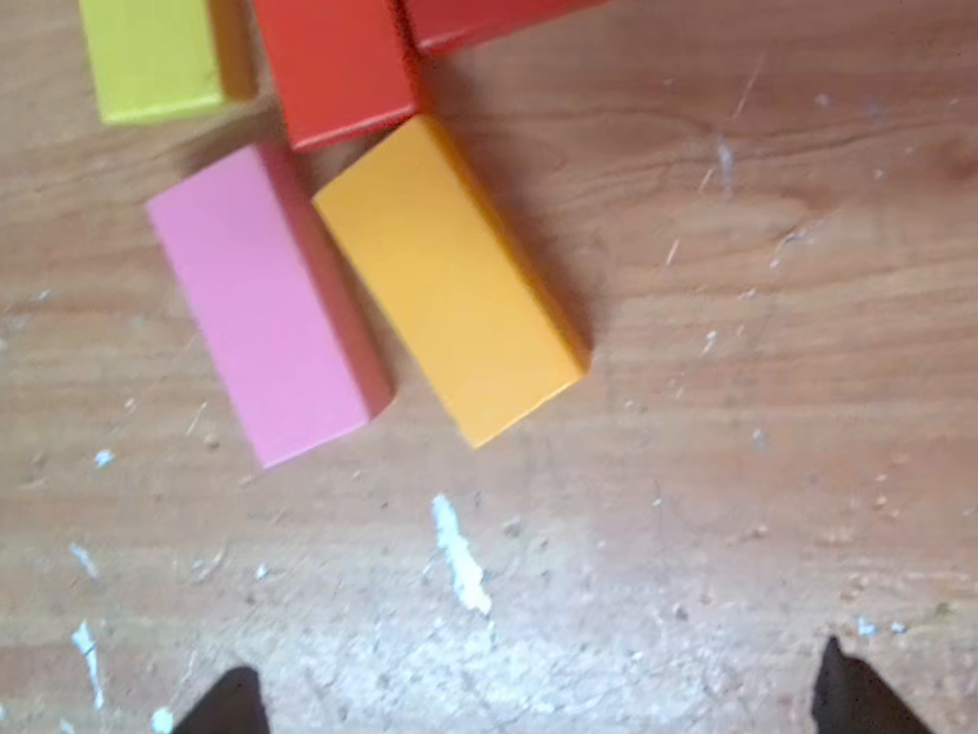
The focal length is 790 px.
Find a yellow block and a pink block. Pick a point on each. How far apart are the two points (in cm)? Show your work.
Yellow block: at (439, 260), depth: about 16.9 cm
Pink block: at (234, 221), depth: about 17.5 cm
Difference across the image: about 4.7 cm
Depth difference = 17.5 - 16.9 = 0.6 cm
Distance = sqrt(difference across the image^2 + depth difference^2) = sqrt(4.7^2 + 0.6^2) = 4.7 cm
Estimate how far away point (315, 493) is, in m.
0.195
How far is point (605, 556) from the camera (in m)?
0.185
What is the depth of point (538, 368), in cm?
16.7
